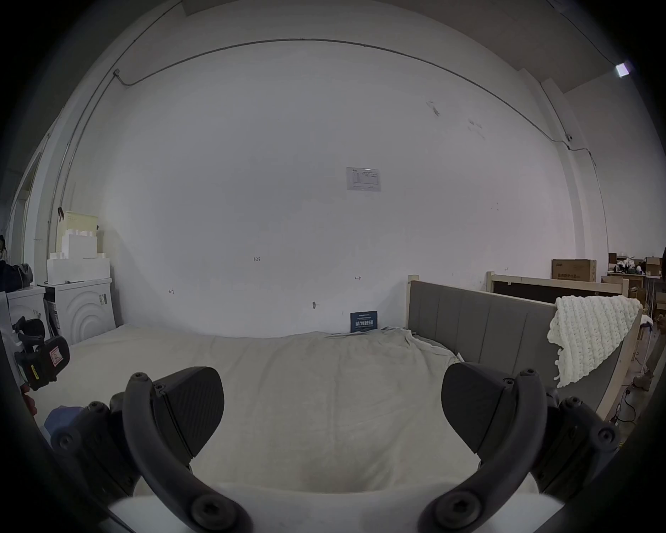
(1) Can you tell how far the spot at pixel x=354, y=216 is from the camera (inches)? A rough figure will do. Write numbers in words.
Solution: forty-eight inches
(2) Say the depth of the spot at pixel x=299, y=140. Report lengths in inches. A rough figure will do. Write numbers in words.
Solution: forty-six inches
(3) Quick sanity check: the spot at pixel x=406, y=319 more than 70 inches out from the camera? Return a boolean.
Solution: false
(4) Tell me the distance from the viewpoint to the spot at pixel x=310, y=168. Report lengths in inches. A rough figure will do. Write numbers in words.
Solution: forty-six inches
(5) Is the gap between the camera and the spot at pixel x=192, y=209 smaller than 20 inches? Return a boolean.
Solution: false
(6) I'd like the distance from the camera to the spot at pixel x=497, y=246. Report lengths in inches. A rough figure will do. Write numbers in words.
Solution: fifty-five inches
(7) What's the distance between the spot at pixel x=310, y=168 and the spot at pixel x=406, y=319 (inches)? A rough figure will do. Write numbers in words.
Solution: forty-four inches
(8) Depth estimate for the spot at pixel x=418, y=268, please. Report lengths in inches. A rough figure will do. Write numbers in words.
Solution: fifty-one inches
